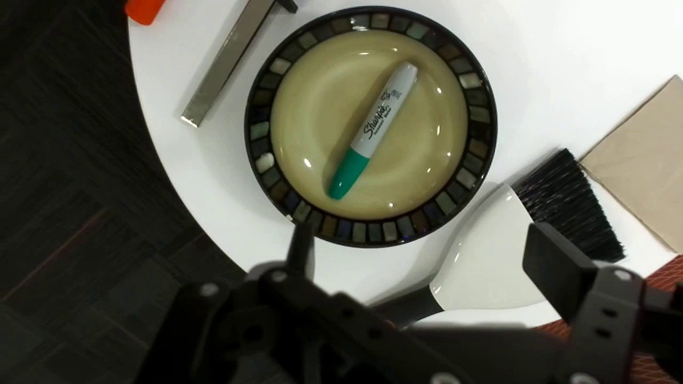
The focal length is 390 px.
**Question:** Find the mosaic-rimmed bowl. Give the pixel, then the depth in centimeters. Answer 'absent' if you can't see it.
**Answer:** [318, 102], 34.3 cm

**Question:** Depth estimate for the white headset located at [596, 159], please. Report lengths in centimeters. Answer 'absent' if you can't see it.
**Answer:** absent

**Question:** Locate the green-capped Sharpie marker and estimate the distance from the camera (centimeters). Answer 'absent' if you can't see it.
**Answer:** [373, 131], 34.3 cm

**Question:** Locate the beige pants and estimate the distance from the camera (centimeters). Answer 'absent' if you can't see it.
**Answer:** absent

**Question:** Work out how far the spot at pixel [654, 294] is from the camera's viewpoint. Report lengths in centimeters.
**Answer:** 11.3 cm.

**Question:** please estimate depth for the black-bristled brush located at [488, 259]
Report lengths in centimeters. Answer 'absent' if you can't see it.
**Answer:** 42.3 cm.

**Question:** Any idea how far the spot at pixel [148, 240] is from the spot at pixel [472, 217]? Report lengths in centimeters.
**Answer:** 113.1 cm.

